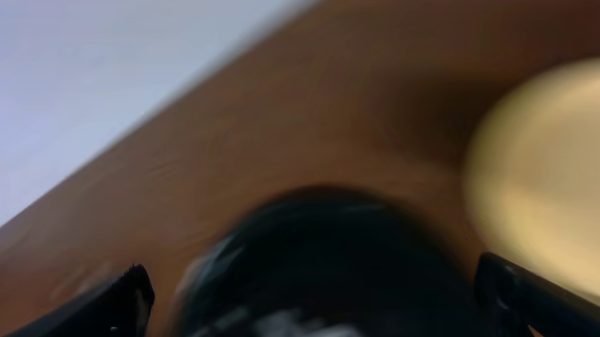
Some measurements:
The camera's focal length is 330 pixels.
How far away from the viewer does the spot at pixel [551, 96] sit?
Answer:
Approx. 29.3 cm.
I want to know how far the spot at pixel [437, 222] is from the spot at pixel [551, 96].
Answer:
Approx. 15.3 cm.
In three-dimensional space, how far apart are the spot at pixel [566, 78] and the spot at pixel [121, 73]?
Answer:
Approx. 57.8 cm.
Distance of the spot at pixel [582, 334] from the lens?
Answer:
Approx. 5.9 cm.
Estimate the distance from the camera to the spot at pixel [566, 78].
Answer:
Approx. 29.4 cm.
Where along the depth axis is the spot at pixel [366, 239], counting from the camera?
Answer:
Approx. 33.7 cm.
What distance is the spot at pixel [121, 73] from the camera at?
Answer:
Approx. 52.0 cm.
